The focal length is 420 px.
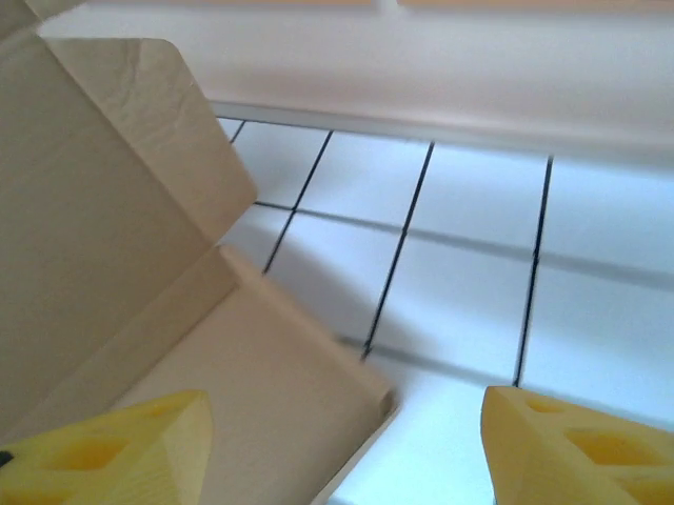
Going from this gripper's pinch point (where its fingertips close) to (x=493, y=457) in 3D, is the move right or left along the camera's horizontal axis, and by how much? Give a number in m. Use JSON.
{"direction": "right", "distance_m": 0.031}

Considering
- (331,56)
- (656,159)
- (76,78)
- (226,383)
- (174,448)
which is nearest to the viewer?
(174,448)

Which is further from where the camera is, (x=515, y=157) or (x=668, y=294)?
(x=515, y=157)

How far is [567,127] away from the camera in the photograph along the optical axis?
355mm

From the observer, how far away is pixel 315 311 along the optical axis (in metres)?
0.32

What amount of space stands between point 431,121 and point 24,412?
0.39 m

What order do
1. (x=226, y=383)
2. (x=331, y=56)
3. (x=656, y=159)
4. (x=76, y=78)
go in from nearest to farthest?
(x=76, y=78) < (x=226, y=383) < (x=656, y=159) < (x=331, y=56)

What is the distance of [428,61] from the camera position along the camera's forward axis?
0.35m

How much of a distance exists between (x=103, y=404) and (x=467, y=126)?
37.7 centimetres

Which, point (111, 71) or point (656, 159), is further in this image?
point (656, 159)

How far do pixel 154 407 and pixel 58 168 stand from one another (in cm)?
16.6

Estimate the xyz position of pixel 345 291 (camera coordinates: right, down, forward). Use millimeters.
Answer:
(7, 27, 319)

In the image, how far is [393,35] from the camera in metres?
0.34

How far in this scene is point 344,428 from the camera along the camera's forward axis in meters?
0.27

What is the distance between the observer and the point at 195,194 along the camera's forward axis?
0.26 meters

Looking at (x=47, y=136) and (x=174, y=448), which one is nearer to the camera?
(x=174, y=448)

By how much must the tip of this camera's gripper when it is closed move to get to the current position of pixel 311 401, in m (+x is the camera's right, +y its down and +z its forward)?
(-0.019, 0.064, 0.189)

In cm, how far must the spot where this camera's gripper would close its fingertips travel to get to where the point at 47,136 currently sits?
18.5

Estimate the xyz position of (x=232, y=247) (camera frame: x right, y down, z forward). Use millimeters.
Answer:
(-89, -8, 356)

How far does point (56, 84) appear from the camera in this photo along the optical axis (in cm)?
17.8

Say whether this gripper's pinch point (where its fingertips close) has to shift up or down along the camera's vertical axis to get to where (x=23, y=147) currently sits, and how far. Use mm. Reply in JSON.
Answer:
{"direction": "up", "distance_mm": 83}

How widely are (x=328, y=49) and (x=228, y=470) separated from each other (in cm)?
35.2

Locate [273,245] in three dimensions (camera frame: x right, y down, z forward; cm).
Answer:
(-5.4, -1.0, 35.3)

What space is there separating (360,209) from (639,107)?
23.3 centimetres

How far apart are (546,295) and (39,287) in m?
0.31

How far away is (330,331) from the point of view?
305 mm

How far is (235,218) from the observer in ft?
0.96
